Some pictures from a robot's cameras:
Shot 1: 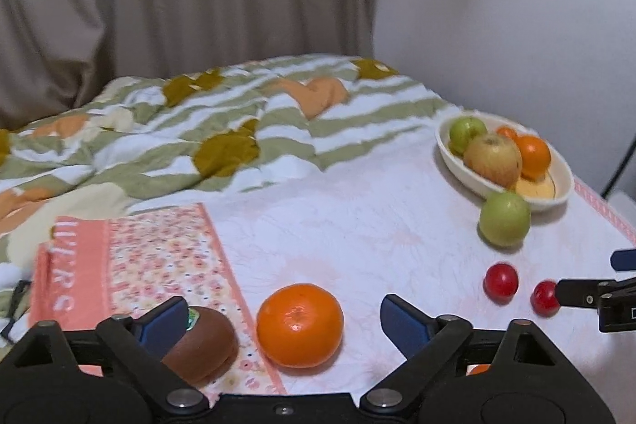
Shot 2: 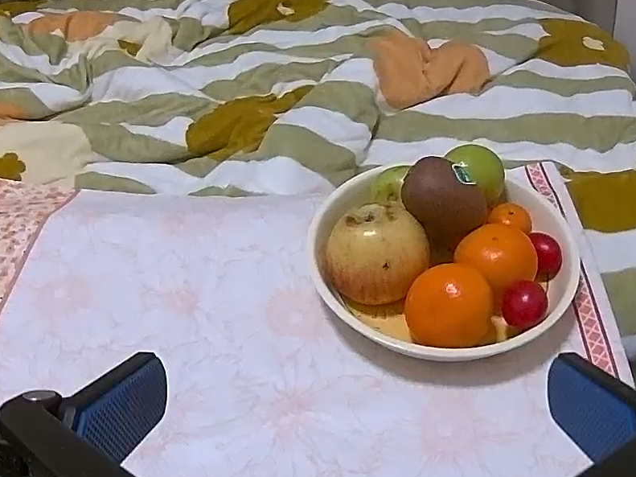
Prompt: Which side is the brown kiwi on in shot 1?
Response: left

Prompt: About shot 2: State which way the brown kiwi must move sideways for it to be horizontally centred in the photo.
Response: left

